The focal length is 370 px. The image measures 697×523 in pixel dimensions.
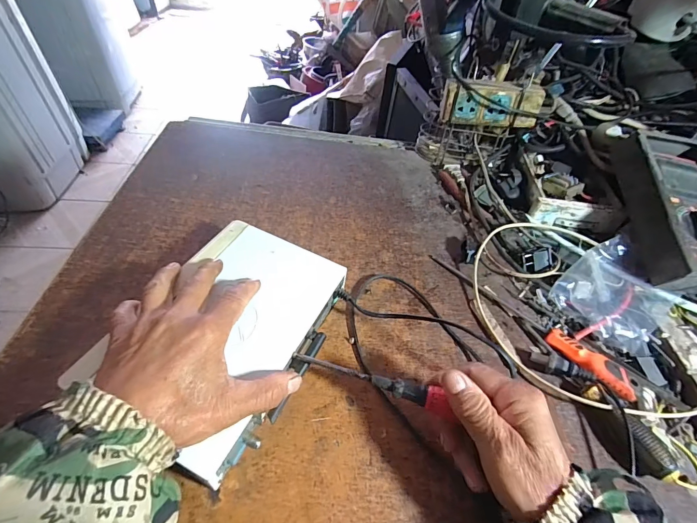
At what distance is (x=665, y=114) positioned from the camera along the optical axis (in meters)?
0.629

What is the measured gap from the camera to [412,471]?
30.3 cm

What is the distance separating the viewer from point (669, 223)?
42.9 centimetres

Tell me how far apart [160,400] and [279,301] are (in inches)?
5.58

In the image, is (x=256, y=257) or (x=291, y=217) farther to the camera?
(x=291, y=217)

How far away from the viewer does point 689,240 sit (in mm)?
435

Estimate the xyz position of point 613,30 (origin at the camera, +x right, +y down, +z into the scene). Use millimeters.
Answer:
(302, -263, 415)

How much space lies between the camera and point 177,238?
437 millimetres

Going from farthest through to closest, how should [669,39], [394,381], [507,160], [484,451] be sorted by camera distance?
[669,39], [507,160], [394,381], [484,451]

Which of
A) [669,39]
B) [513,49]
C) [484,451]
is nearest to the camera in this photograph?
[484,451]

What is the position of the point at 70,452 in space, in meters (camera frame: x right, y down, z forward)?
(-0.150, 0.103, 0.197)

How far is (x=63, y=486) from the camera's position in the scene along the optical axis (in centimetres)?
18.6

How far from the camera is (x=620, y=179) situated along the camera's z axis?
50.2 centimetres

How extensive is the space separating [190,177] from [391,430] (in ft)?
1.381

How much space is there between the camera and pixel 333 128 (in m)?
1.804

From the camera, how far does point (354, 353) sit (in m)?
0.366

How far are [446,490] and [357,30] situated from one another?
2522 mm

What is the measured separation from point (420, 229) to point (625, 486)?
1.103 ft

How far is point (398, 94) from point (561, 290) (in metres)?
0.879

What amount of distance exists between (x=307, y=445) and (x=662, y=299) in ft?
1.423

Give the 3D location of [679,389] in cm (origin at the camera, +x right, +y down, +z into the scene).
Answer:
(33.5, 13.0, 37.0)

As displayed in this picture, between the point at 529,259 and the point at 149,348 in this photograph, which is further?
the point at 529,259
